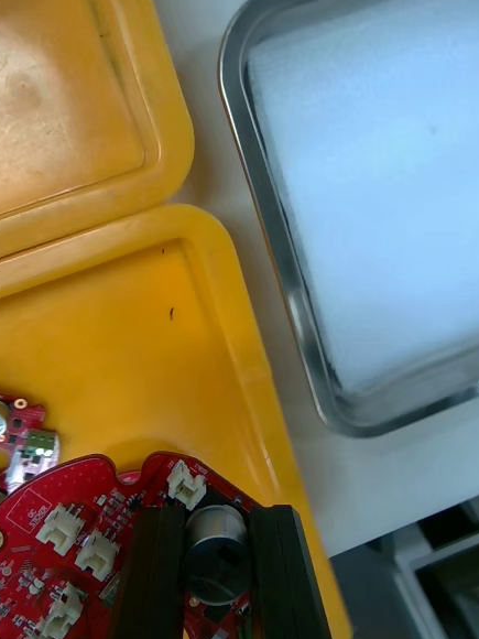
**Tell me how far into the scene the surface at (337, 363) sits, measured from the camera. Use a full sentence.**
The surface at (337, 363) has a depth from the camera of 0.292 m.

**Determine whether the surface at (58, 111) or the surface at (469, 121) is closer to the camera. Use a full sentence.**
Between the surface at (58, 111) and the surface at (469, 121), the one closer to the camera is the surface at (58, 111).

**camera to the surface at (86, 169) distance pls
Use a full sentence.**
The depth of the surface at (86, 169) is 0.230 m.

**Next, the distance between the surface at (86, 169) and the surface at (463, 119). Use a full sentence.**
The distance separating the surface at (86, 169) and the surface at (463, 119) is roughly 0.224 m.

**How far back from the lens is the surface at (468, 28)? Use a full sentence.**
The depth of the surface at (468, 28) is 0.250 m.

**What's the camera depth reading for the surface at (323, 212)? Use a full sentence.**
The depth of the surface at (323, 212) is 0.262 m.

